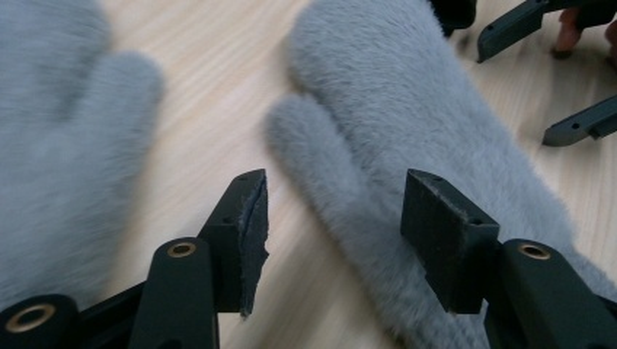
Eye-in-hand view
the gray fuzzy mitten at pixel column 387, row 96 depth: 6.1 inches
